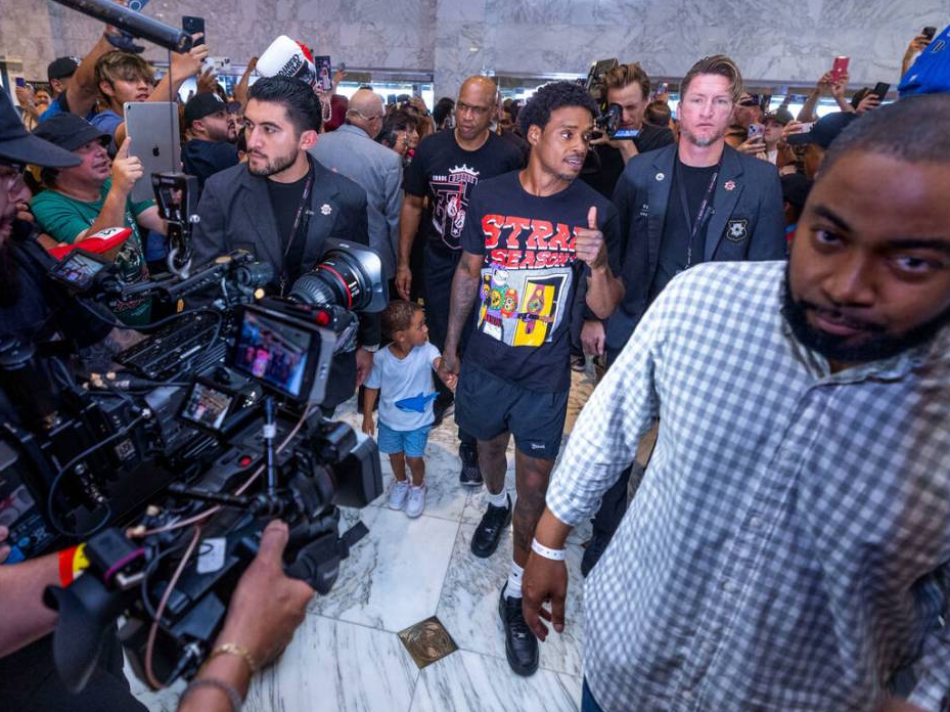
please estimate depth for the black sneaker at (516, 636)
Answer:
152.1 centimeters.
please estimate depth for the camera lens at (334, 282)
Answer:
118.1 centimeters.
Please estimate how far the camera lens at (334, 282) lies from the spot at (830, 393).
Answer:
75.6 centimeters.
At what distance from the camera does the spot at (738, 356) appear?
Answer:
82.1 centimeters.
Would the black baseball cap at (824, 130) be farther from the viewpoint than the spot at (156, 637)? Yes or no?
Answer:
Yes.
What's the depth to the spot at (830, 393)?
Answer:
76.5 centimeters.
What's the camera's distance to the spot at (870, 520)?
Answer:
74.0 centimeters.
